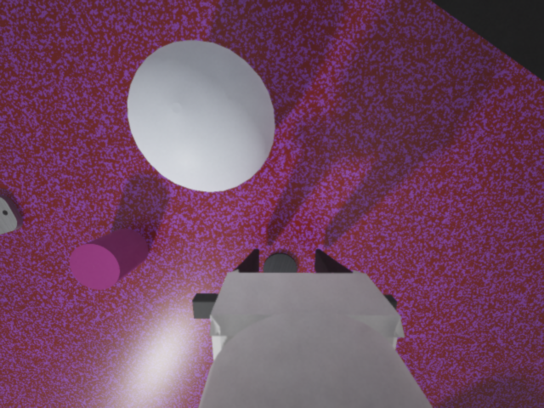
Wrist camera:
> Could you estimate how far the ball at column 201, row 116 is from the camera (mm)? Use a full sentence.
The ball at column 201, row 116 has a depth from the camera of 69 millimeters.
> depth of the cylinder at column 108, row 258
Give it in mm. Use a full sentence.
The estimated depth of the cylinder at column 108, row 258 from the camera is 123 millimeters.
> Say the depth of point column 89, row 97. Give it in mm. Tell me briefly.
Point column 89, row 97 is at a depth of 131 millimeters.
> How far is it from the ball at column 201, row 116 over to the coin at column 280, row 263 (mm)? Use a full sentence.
The real-world distance between the ball at column 201, row 116 and the coin at column 280, row 263 is approximately 115 millimeters.
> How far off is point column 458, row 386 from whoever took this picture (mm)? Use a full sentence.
The distance between the lens and point column 458, row 386 is 172 millimeters.
